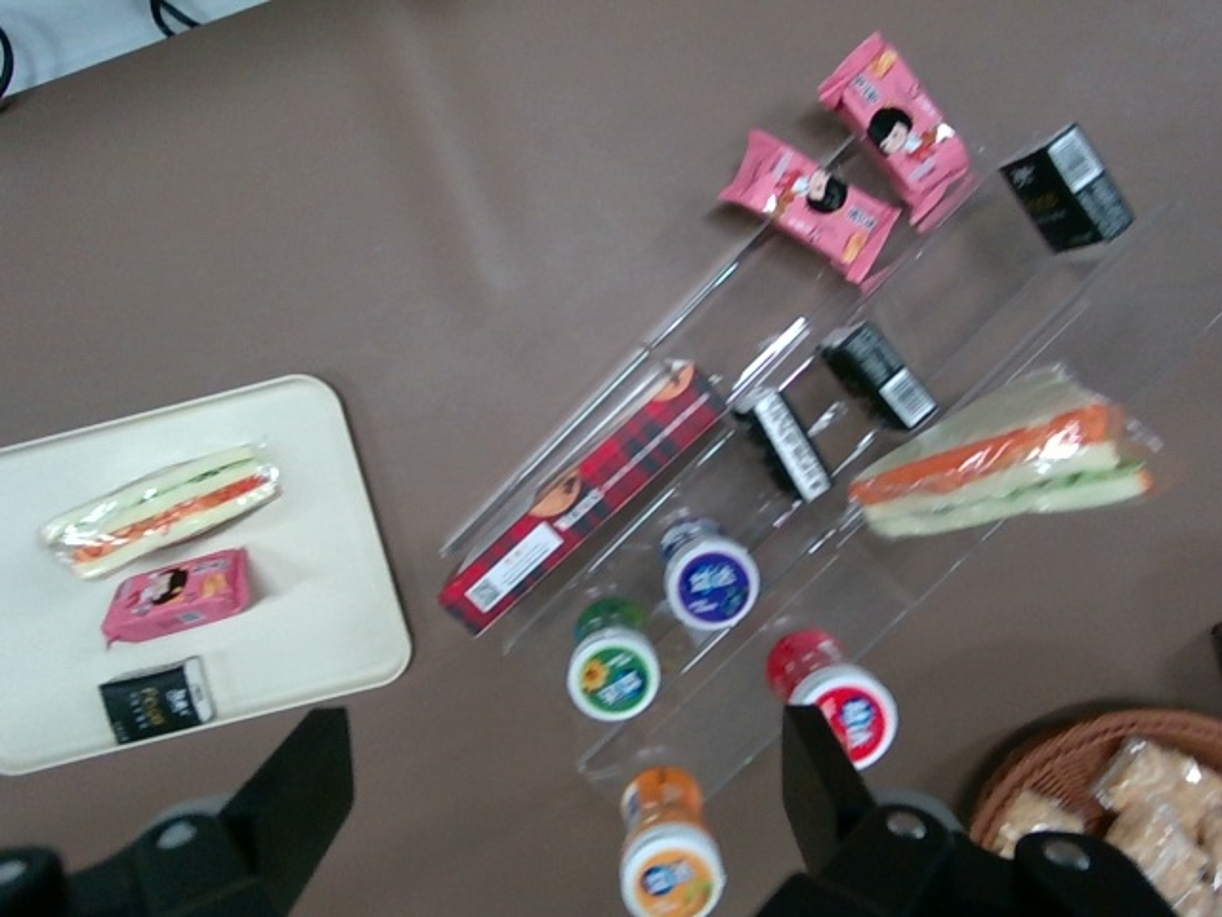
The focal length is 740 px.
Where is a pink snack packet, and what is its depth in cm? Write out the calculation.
Pixel: (783, 186)
Edge pixels: (741, 167), (881, 249)
Size in pixels = √((881 − 741)² + (249 − 167)²) = 162 px
True size ≈ 11.8 cm
Depth = focal length × true size ÷ size in pixels = 740 × 11.8 ÷ 162 = 53.9 cm
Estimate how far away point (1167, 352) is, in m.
0.605
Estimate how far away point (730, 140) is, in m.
0.577
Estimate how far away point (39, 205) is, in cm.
57.0
